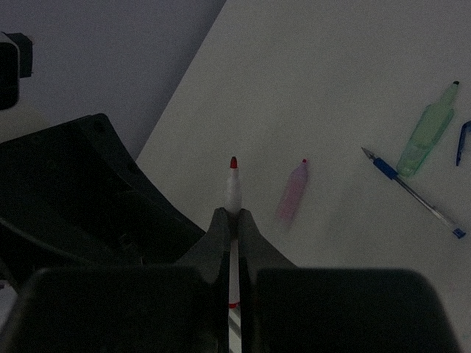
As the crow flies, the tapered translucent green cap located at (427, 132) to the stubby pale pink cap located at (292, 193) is 16.5 cm.
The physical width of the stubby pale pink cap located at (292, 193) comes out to 2.5 cm.
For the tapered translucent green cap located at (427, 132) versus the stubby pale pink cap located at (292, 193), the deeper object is the stubby pale pink cap.
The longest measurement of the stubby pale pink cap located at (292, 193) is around 10.3 cm.
